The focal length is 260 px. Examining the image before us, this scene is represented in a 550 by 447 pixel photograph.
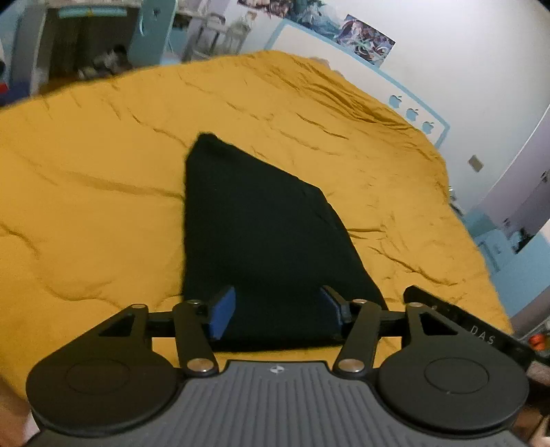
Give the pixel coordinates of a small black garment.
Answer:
(261, 233)

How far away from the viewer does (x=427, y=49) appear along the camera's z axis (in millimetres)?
1190

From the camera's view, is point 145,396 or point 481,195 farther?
point 481,195

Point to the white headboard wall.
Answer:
(343, 55)

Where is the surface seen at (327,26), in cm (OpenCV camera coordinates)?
(35.2, -137.6, 130.9)

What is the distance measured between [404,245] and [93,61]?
2141mm

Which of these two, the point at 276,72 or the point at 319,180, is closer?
the point at 319,180

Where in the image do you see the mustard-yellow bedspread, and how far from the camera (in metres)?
[103, 178], 0.266 metres

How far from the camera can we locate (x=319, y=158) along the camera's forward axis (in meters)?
0.67

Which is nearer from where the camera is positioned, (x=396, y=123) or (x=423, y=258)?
(x=423, y=258)

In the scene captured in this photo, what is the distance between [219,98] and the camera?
646mm

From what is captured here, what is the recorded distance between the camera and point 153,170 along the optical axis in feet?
1.09

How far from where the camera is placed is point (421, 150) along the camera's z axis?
4.504 feet

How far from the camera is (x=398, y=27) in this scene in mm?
1167

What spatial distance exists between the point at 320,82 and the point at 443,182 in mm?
960

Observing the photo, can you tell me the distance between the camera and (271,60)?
1221mm

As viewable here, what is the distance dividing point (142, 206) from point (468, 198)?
2.27 m

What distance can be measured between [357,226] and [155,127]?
425mm

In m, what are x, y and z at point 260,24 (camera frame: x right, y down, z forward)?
(-0.106, -1.451, 1.381)

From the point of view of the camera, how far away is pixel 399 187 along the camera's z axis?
844mm
